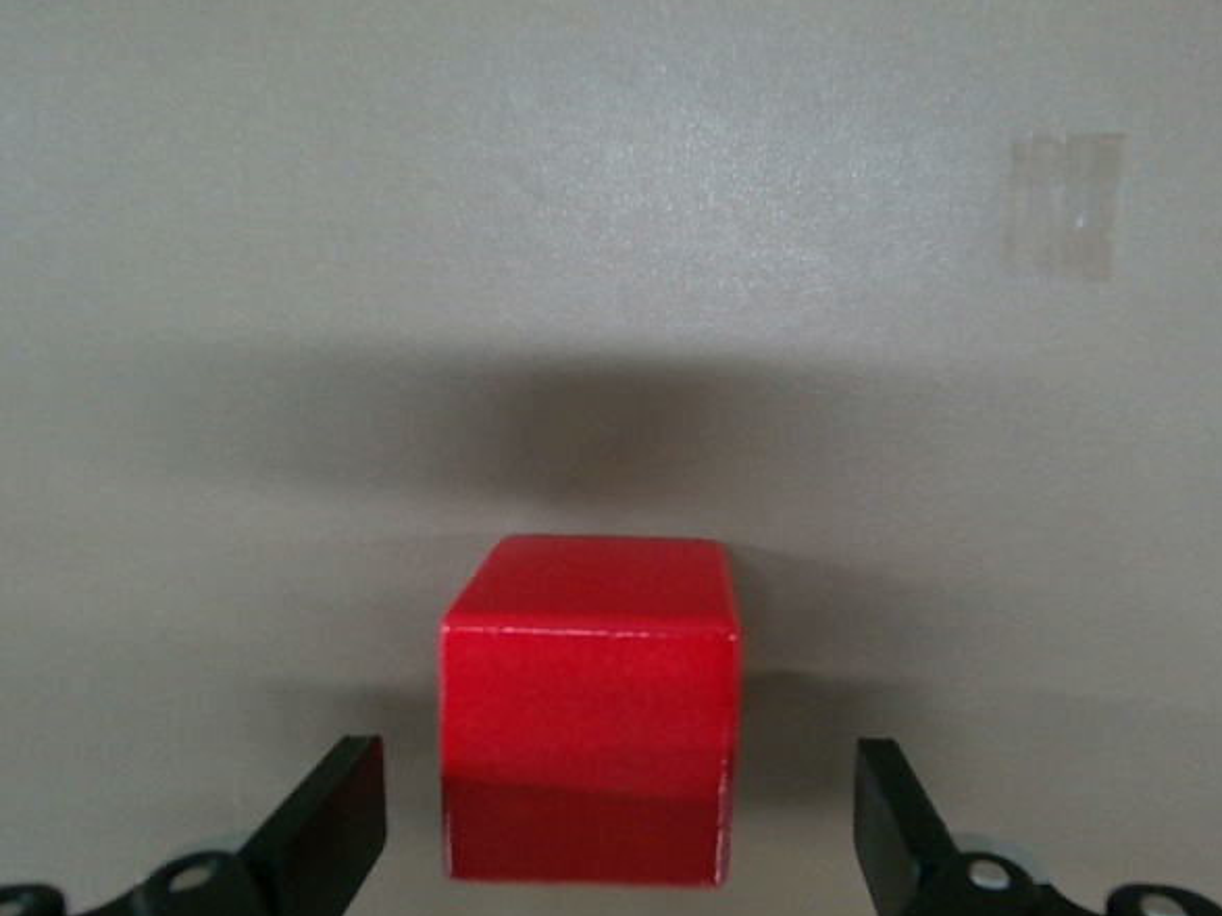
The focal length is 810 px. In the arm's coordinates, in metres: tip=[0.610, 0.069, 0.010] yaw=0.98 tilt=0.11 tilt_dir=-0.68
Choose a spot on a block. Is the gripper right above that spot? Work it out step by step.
Block: at (588, 708)
Going straight down, the gripper lands at: (622, 757)
Error right in the picture ≈ -0.003 m
Error up in the picture ≈ 0.026 m
Picture right, in the arm's axes = (cos(yaw), sin(yaw)) = (cos(0.98), sin(0.98)) = (0.557, 0.830)
Picture up, in the arm's axes = (-sin(yaw), cos(yaw)) = (-0.830, 0.557)
Move = error right × picture right + error up × picture up = -0.003 × (0.557, 0.830) + 0.026 × (-0.830, 0.557) = (-0.023, 0.012) m
Goal = tip + move = (0.610, 0.069) + (-0.023, 0.012) = (0.587, 0.081) m
Distance to move = √((-0.023)² + 0.012²) = 0.026 m
Lined up (within 0.02 m)? 0.026 ≥ 0.02, so no
